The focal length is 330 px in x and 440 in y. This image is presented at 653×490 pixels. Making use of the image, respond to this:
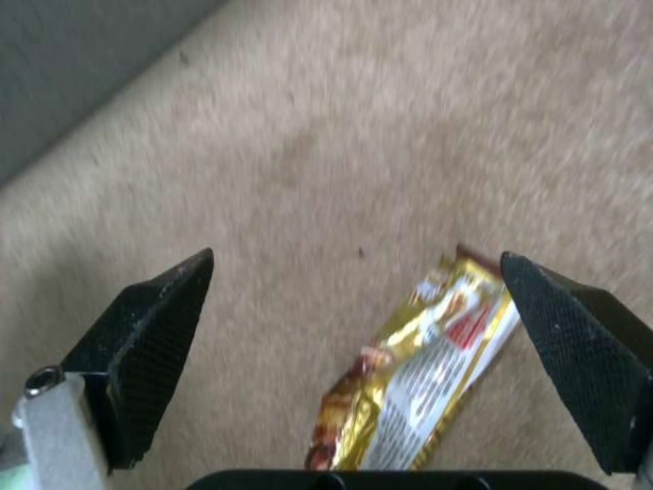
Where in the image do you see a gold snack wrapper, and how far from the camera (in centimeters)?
(421, 367), 19.1 centimeters

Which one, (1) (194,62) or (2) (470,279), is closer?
(2) (470,279)

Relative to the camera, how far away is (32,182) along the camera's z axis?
0.301 m

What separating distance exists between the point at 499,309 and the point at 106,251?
0.949ft

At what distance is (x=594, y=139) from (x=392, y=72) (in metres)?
0.148

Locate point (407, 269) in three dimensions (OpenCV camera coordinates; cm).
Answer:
(5.4, 1.2, 22.2)

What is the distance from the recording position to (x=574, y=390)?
89 mm

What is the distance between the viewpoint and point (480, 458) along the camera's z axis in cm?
18.9

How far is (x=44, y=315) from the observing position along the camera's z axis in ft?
0.851

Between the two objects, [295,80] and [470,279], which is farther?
[295,80]

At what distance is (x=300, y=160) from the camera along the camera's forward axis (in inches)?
10.27

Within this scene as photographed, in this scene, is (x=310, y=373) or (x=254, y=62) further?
(x=254, y=62)

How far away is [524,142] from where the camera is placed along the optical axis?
23.5 cm

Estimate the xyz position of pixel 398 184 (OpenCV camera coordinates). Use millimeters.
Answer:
(52, -33, 241)

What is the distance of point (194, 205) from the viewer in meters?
0.265

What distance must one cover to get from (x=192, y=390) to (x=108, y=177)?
16.8cm

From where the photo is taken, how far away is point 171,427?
22.0 cm

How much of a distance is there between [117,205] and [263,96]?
141 mm
